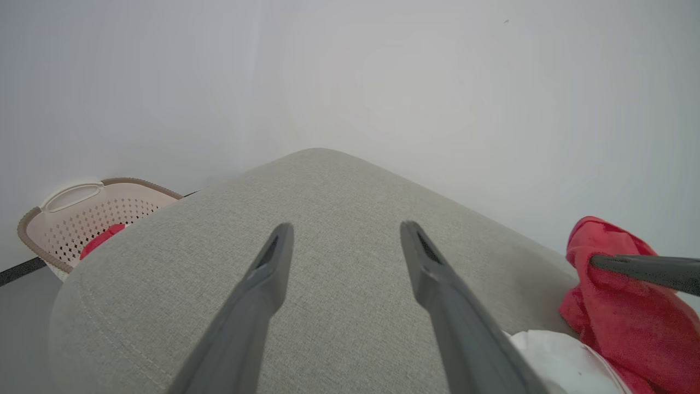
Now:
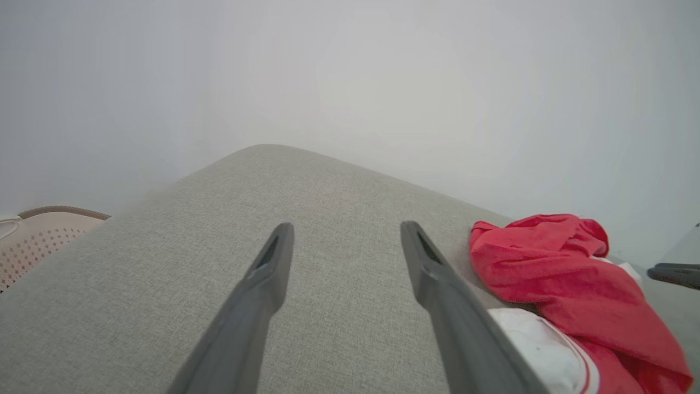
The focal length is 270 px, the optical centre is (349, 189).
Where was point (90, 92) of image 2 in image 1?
[177, 83]
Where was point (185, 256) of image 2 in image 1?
[259, 236]
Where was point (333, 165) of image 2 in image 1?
[385, 175]
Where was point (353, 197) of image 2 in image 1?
[403, 208]
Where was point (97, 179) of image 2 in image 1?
[168, 159]
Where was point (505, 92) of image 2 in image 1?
[565, 125]
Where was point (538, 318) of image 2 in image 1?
[583, 346]
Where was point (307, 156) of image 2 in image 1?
[361, 163]
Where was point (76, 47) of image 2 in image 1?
[172, 43]
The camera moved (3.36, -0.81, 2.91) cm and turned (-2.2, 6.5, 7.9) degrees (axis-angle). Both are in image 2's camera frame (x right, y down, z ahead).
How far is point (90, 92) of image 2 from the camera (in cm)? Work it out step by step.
Same point in image 1: (177, 83)
Lens distortion: too large to triangulate
Depth by eye ≈ 53.8 cm
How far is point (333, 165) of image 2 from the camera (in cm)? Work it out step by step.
Same point in image 1: (385, 175)
Lens distortion: small
With the camera's turn undone = (385, 175) rotated by (2.2, -6.5, -7.9) degrees = (351, 162)
Disparity in x = 351 - 333 = 18 px
Pixels from centre = 351 - 349 = 2 px
Depth = (focal length * move right - pixels from centre * move ahead) / disparity = (270 * 3.36 - 2 * 2.91) / 18 = (907.2 - 5.82) / 18 = 901.38 / 18 = 50.1 cm
